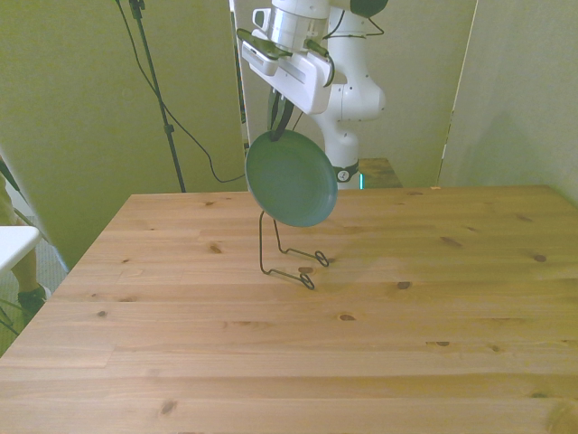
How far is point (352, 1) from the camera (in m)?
0.559
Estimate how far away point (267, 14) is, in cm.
54.5
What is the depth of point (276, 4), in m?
0.515
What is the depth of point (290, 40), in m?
0.528
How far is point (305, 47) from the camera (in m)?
0.536
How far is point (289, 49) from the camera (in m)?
0.536
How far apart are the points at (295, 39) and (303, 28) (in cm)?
1.9
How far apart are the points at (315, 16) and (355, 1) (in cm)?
9.4
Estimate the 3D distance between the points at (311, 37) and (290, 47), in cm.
3.4
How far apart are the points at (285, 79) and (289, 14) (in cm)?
9.6
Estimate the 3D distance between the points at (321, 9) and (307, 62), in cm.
7.4
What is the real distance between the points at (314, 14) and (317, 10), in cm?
0.6
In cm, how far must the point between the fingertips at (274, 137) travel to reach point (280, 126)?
3.5
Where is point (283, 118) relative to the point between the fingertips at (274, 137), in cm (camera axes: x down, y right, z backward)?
-2.5, 1.8, 4.1
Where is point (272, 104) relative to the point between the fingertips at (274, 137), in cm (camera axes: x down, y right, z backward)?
-5.1, -0.2, 4.2
